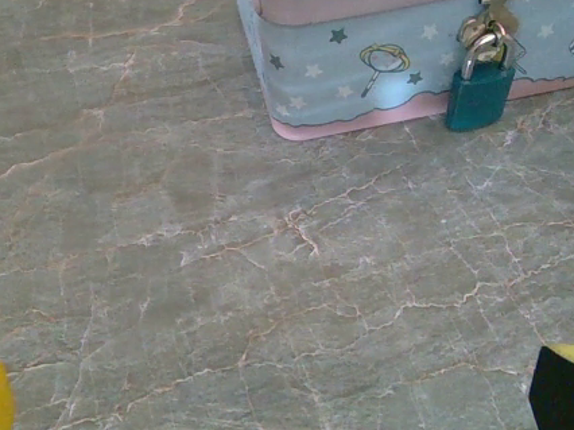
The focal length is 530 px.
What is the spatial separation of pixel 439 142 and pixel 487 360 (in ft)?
0.307

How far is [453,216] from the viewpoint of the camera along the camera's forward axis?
0.668ft

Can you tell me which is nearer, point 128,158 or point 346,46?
point 346,46

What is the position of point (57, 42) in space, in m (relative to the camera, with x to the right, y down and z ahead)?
(-0.128, -0.096, 0.282)

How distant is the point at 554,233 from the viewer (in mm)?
197

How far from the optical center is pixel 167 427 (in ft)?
0.537

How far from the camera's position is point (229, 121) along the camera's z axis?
23.9cm

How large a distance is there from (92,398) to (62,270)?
2.04 inches

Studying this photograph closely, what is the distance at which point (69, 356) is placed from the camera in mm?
178

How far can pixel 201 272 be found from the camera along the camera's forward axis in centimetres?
19.4

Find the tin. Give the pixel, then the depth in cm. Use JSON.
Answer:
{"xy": [377, 55], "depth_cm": 19.9}

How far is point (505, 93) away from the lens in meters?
0.218

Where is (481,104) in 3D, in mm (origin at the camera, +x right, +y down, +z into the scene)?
(80, -46, 219)

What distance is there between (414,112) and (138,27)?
6.33 inches

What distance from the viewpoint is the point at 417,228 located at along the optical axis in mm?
201

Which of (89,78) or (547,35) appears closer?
(547,35)

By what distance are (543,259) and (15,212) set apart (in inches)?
8.06
